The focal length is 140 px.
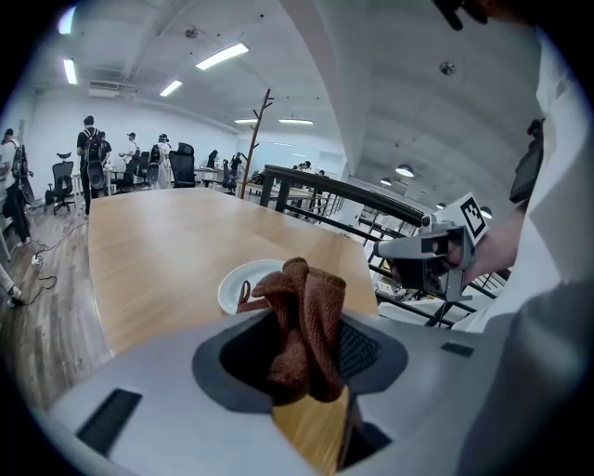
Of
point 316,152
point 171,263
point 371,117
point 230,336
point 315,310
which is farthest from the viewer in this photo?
point 316,152

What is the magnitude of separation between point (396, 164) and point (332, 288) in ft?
16.679

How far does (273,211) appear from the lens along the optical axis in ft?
2.508

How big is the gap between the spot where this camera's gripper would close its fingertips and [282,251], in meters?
0.274

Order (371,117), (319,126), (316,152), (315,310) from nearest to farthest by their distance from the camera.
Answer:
1. (315,310)
2. (371,117)
3. (319,126)
4. (316,152)

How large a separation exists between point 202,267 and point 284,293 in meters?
0.232

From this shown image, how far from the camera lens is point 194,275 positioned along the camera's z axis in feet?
0.691

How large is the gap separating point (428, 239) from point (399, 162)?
4.853 meters

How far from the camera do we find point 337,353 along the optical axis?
0.236ft

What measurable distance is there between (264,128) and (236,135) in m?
1.335

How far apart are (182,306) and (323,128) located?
432.6 centimetres

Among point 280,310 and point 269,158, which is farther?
point 269,158

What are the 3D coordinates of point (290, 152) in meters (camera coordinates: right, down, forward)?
(-0.269, -2.715, 3.913)

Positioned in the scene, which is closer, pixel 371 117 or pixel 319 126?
pixel 371 117

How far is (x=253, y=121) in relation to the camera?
349.1 centimetres

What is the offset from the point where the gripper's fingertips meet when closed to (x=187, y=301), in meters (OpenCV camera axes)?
(-0.171, 0.036, 0.054)

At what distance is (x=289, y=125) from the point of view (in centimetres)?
338.0

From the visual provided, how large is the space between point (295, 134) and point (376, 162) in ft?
8.867

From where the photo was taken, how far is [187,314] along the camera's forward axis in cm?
14.7

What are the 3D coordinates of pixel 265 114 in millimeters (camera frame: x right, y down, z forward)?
(-921, -3537, 3102)

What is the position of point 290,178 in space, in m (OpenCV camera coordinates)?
(-0.049, -0.347, 0.748)

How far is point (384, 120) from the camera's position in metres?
2.217

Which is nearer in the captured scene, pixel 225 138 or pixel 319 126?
pixel 319 126

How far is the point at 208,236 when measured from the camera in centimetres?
33.6

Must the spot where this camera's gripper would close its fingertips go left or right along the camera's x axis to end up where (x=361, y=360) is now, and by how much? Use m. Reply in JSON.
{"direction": "right", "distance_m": 0.023}

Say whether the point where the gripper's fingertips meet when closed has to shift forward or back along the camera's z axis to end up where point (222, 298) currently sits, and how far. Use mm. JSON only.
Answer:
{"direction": "forward", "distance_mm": 80}

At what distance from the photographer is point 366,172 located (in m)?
4.137
